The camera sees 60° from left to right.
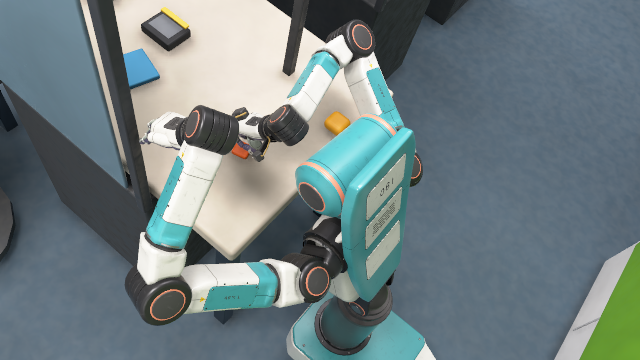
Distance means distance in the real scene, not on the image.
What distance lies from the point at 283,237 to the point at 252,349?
1.488ft

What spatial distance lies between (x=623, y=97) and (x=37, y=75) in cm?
285.3

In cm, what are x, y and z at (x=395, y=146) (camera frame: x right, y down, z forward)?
(15.2, -6.7, 110.5)

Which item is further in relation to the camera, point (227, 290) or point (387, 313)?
point (387, 313)

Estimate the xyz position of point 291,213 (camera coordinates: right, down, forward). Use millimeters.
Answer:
(-117, 138, 2260)

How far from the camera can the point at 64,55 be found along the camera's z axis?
1007mm

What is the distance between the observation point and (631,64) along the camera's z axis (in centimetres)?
309.0

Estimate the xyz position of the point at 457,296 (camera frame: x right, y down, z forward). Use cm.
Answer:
(55.2, 46.8, 220.7)

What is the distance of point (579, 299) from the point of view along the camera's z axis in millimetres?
2297

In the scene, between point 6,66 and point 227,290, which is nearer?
point 227,290

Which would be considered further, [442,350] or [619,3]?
[619,3]

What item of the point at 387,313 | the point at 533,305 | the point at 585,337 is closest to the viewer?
the point at 387,313

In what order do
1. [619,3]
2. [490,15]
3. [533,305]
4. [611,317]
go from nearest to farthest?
[611,317] < [533,305] < [490,15] < [619,3]

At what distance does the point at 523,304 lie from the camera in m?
2.240

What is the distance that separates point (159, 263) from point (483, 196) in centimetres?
183.4

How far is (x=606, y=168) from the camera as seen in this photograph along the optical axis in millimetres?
2678

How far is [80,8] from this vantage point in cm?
84.4

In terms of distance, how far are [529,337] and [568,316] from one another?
213 mm

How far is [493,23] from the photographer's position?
3.056 meters

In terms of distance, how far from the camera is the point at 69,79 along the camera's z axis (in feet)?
3.532

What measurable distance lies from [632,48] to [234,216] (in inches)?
111.86

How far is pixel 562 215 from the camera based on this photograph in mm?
2494

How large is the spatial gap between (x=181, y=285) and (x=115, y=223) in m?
0.869
